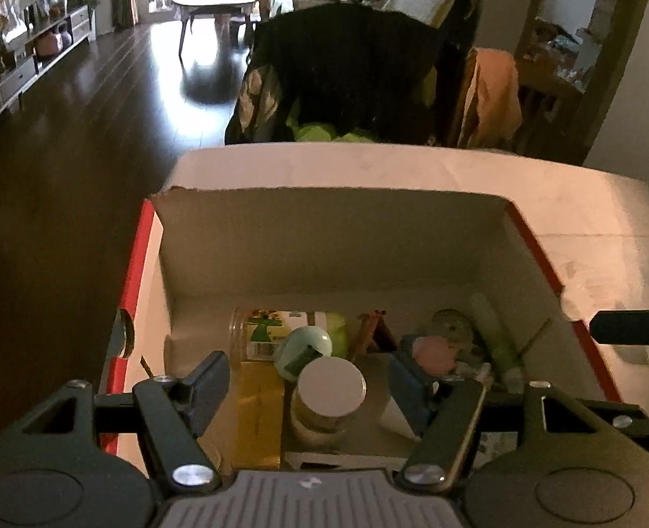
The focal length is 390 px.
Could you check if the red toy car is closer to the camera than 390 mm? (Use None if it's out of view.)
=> None
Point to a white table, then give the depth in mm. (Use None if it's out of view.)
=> (419, 166), 516 mm
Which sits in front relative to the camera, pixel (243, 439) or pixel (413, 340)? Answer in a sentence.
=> Pixel (243, 439) is closer to the camera.
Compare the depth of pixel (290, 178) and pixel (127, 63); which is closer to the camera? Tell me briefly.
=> Pixel (290, 178).
